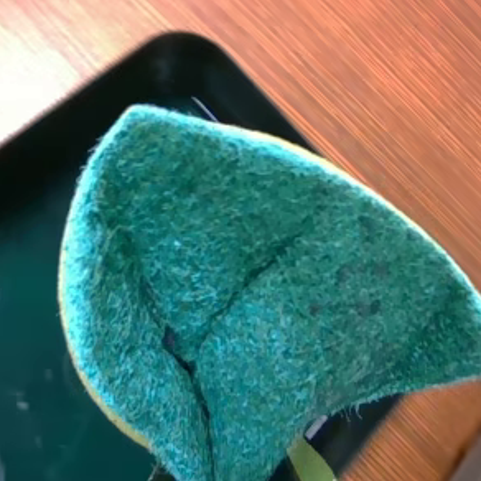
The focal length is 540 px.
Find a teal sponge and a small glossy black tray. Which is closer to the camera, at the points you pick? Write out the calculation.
Teal sponge: pixel (269, 305), depth ≈ 8.7 cm
Small glossy black tray: pixel (178, 73), depth ≈ 25.4 cm
Compare the depths: 8.7 < 25.4
Answer: teal sponge
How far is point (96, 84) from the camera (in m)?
0.223
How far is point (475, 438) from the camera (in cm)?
27.8
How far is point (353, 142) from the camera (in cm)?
30.0
